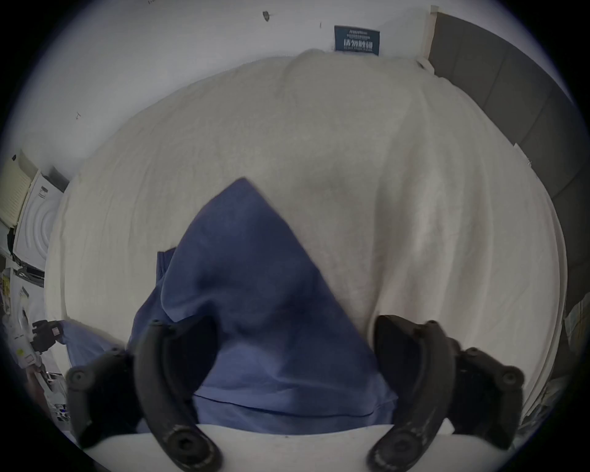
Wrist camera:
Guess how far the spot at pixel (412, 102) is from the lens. 7.4 inches
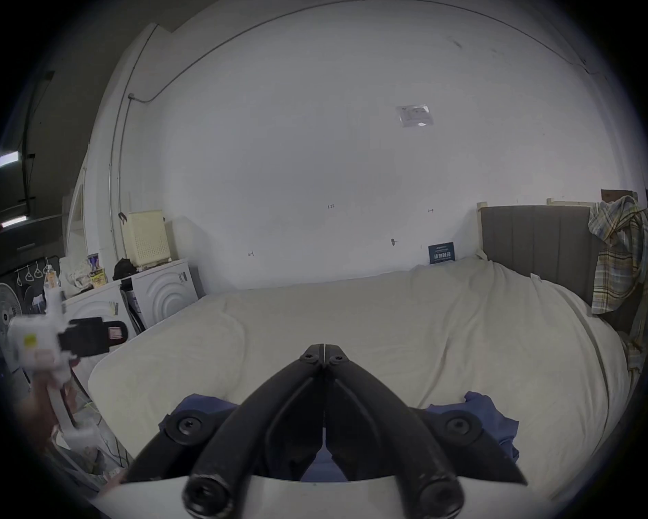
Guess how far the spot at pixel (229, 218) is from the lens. 53.7 inches
